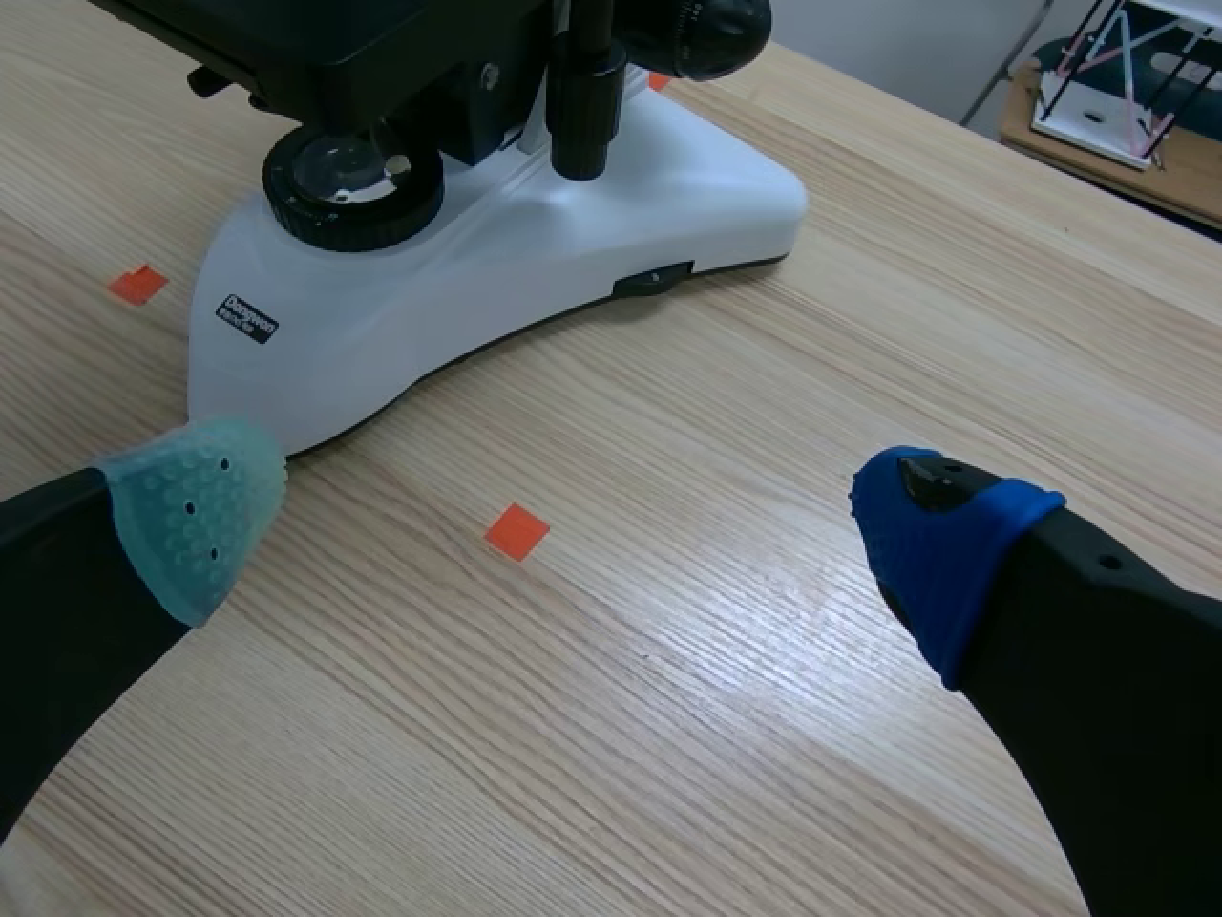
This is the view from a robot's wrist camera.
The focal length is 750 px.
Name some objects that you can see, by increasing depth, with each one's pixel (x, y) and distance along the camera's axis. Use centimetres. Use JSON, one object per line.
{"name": "white and black microscope", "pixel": [457, 178], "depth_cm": 29.1}
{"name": "orange tape square", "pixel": [516, 532], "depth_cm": 30.2}
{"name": "orange tape square", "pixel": [138, 287], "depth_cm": 34.0}
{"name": "white metal stand", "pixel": [1127, 132], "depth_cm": 107.3}

